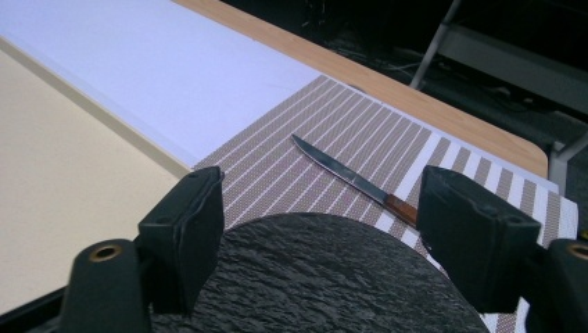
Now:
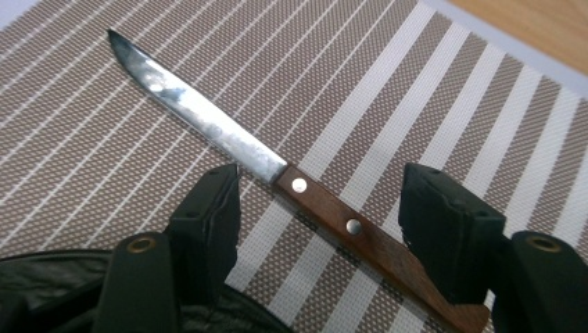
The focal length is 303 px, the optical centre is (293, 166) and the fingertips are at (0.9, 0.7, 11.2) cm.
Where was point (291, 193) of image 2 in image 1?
[395, 205]
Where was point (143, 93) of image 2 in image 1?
[311, 161]
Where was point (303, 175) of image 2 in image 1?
[398, 198]
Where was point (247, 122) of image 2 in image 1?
[364, 176]
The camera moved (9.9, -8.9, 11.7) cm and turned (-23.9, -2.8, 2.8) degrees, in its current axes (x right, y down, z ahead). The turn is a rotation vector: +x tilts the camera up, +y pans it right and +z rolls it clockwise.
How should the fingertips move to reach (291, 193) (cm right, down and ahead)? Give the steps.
Match in image 1: (395, 205)
Lens distortion: small
With the camera's turn undone = (395, 205) rotated by (23.9, 2.8, -2.8) degrees = (415, 70)
Disparity in x = 415 - 291 = 124 px
Pixels from centre = 415 - 293 = 122 px
Depth = (focal length × move right - pixels from centre × move ahead) / disparity = (303 × 9.9 - 122 × 11.7) / 124 = (2999.7 - 1427.4) / 124 = 1572.3 / 124 = 12.7 cm
Right of the camera = (x - centre x) × depth / focal length = (291 - 293) × 12.7 / 303 = -0.1 cm
Down from the camera = (y - centre y) × depth / focal length = (193 - 166) × 12.7 / 303 = 1.1 cm
From the fingertips = (right, down, depth) - fingertips = (-0.1, 1.1, 12.7) - (0.9, 0.7, 11.2) = (-1.0, 0.4, 1.5) cm
Is that point where the fingertips would close? maybe
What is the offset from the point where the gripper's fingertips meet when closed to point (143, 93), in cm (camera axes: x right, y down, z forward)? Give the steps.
Match in image 1: (311, 161)
Lens distortion: small
With the camera's turn undone = (311, 161) rotated by (23.9, 2.8, -2.8) degrees = (325, 24)
Disparity in x = 325 - 143 = 182 px
Pixels from centre = 325 - 293 = 32 px
Depth = (focal length × move right - pixels from centre × move ahead) / disparity = (303 × 9.9 - 32 × 11.7) / 182 = (2999.7 - 374.4) / 182 = 2625.3 / 182 = 14.4 cm
Right of the camera = (x - centre x) × depth / focal length = (143 - 293) × 14.4 / 303 = -7.1 cm
Down from the camera = (y - centre y) × depth / focal length = (93 - 166) × 14.4 / 303 = -3.5 cm
From the fingertips = (right, down, depth) - fingertips = (-7.1, -3.5, 14.4) - (0.9, 0.7, 11.2) = (-8.0, -4.2, 3.2) cm
Is that point where the fingertips would close? no
